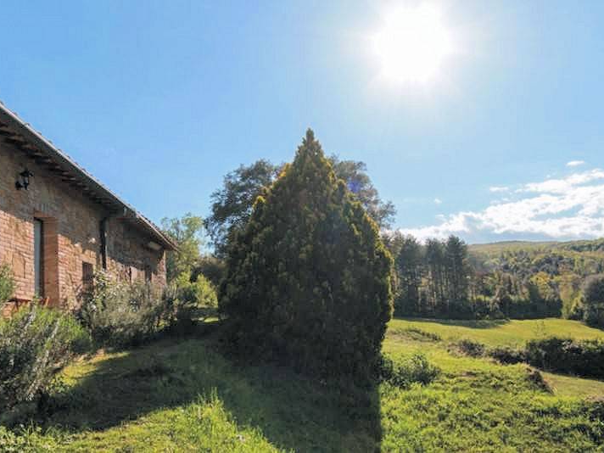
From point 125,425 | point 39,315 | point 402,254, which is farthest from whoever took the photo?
point 402,254

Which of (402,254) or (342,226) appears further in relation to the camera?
(402,254)

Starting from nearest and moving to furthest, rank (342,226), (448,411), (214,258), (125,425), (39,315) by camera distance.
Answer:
(125,425)
(39,315)
(448,411)
(342,226)
(214,258)

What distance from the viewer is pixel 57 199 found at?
1010cm

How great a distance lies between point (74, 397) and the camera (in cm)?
483

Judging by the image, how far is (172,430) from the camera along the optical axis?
4583mm

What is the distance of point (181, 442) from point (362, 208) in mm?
5202

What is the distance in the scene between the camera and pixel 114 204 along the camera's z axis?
12045 millimetres

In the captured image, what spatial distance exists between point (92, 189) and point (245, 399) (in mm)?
6699

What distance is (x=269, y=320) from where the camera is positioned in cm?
759

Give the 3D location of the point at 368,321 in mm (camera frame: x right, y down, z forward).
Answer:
(1026, 1453, 7610)

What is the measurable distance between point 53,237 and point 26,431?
650cm

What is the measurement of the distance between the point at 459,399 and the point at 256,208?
4.39 metres

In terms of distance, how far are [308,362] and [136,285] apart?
4.53 meters

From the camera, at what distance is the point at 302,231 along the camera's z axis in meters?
7.92

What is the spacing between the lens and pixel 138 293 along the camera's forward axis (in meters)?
9.78

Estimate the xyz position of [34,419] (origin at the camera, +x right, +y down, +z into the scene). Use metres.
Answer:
(-2.20, 1.59, 4.30)

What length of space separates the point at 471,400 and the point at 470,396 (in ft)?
0.45

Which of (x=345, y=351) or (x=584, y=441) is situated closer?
(x=584, y=441)

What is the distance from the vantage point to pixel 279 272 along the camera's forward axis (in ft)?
25.3

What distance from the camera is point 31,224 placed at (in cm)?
907

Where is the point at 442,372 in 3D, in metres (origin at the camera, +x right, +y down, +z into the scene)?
(2.30, 2.39, 8.08)

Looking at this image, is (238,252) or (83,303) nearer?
(238,252)
